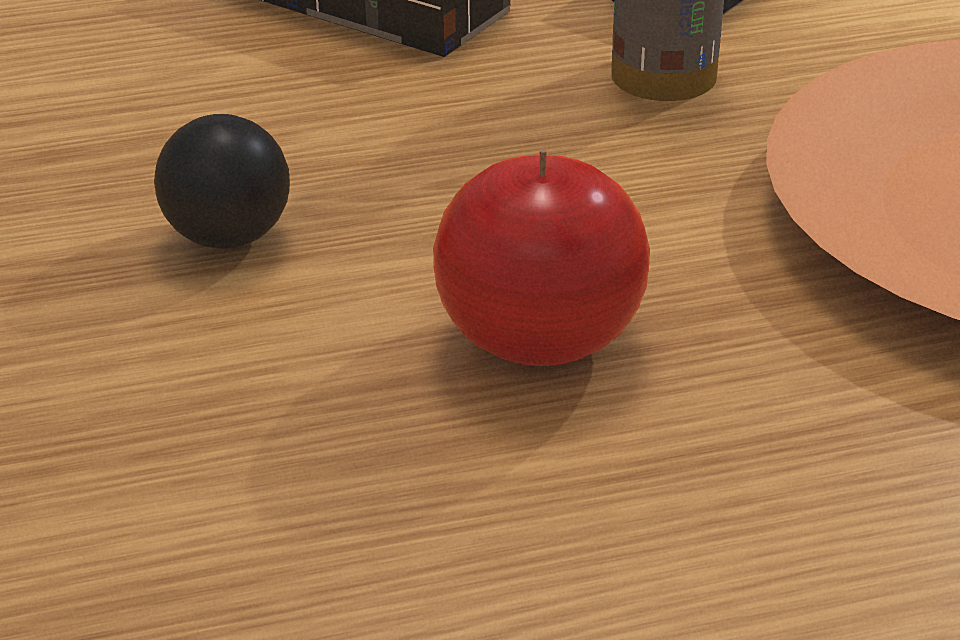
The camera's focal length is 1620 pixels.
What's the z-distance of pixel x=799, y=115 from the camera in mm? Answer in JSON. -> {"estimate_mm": 740}
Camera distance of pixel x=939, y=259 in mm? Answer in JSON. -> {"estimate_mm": 678}
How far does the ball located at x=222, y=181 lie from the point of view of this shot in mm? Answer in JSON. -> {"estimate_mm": 657}
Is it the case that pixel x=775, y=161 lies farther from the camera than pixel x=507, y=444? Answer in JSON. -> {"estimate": true}
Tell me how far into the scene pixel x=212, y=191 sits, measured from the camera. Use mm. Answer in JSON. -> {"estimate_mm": 658}
